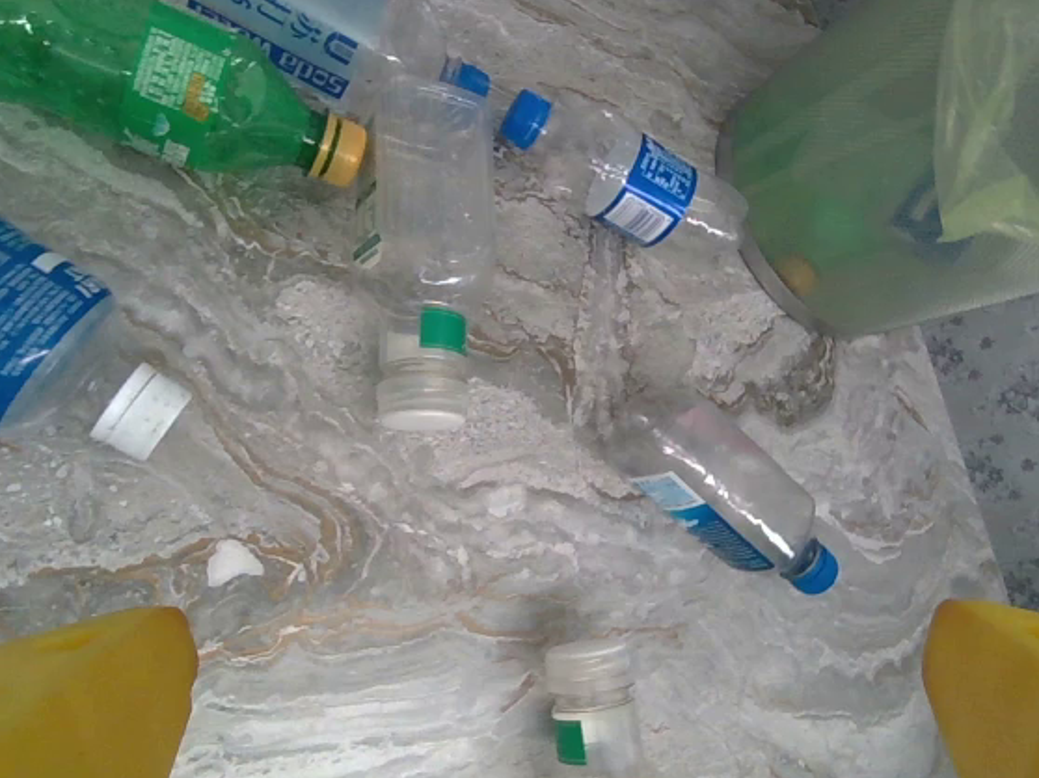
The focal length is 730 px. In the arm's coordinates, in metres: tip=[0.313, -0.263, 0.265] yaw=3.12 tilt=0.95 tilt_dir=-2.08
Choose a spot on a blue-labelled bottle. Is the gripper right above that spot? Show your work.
Blue-labelled bottle: pixel (15, 324)
Spot straight below the gripper: (212, 639)
Error right in the image ≈ -0.082 m
Error up in the image ≈ 0.091 m
Image right, in the arm's axes = (cos(yaw), sin(yaw)) = (cos(3.12), sin(3.12)) = (-1.000, 0.022)
Image up, in the arm's axes = (-sin(yaw), cos(yaw)) = (-0.022, -1.000)
Move = error right × image right + error up × image up = -0.082 × (-1.000, 0.022) + 0.091 × (-0.022, -1.000) = (0.080, -0.093) m
Goal = tip + move = (0.313, -0.263) + (0.080, -0.093) = (0.393, -0.356) m
Distance to move = √(0.080² + (-0.093)²) = 0.123 m
Lined up (within 0.02 m)? 0.123 ≥ 0.02, so no
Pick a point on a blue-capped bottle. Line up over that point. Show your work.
Blue-capped bottle: pixel (723, 492)
Spot straight below the gripper: (212, 639)
Error right in the image ≈ 0.230 m
Error up in the image ≈ 0.075 m
Image right, in the arm's axes = (cos(yaw), sin(yaw)) = (cos(3.12), sin(3.12)) = (-1.000, 0.022)
Image up, in the arm's axes = (-sin(yaw), cos(yaw)) = (-0.022, -1.000)
Move = error right × image right + error up × image up = 0.230 × (-1.000, 0.022) + 0.075 × (-0.022, -1.000) = (-0.232, -0.070) m
Goal = tip + move = (0.313, -0.263) + (-0.232, -0.070) = (0.081, -0.333) m
Distance to move = √((-0.232)² + (-0.070)²) = 0.242 m
Lined up to begin with (within 0.02 m)? 0.242 ≥ 0.02, so no
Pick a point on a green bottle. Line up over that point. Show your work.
Green bottle: pixel (127, 54)
Spot straight below the gripper: (212, 639)
Error right in the image ≈ -0.071 m
Error up in the image ≈ 0.205 m
Image right, in the arm's axes = (cos(yaw), sin(yaw)) = (cos(3.12), sin(3.12)) = (-1.000, 0.022)
Image up, in the arm's axes = (-sin(yaw), cos(yaw)) = (-0.022, -1.000)
Move = error right × image right + error up × image up = -0.071 × (-1.000, 0.022) + 0.205 × (-0.022, -1.000) = (0.066, -0.207) m
Goal = tip + move = (0.313, -0.263) + (0.066, -0.207) = (0.379, -0.470) m
Distance to move = √(0.066² + (-0.207)²) = 0.217 m
Lined up to begin with (within 0.02 m)? 0.217 ≥ 0.02, so no
